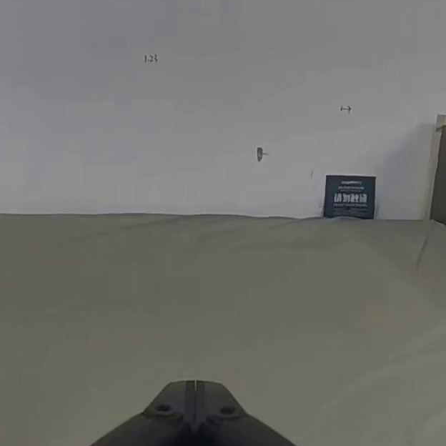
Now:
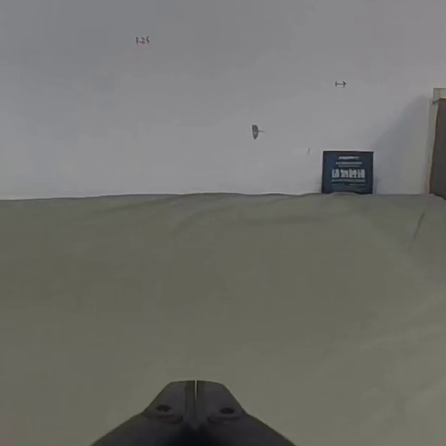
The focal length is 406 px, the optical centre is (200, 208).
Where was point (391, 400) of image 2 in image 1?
[399, 428]
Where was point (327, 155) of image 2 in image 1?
[330, 179]
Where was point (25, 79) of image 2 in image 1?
[30, 92]
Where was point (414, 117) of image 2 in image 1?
[418, 143]
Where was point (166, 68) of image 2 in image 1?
[172, 87]
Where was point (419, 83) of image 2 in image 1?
[423, 110]
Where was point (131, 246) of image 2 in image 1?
[135, 267]
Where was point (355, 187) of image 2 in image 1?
[357, 212]
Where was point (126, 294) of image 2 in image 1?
[132, 316]
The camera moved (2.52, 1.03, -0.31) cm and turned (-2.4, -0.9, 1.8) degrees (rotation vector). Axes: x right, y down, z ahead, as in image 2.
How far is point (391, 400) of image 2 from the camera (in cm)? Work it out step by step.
In image 1: (399, 428)
Lens distortion: too large to triangulate
Estimated depth ≈ 39.9 cm
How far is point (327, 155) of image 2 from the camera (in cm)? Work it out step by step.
In image 1: (330, 179)
Lens distortion: too large to triangulate
Estimated depth ≈ 124.1 cm
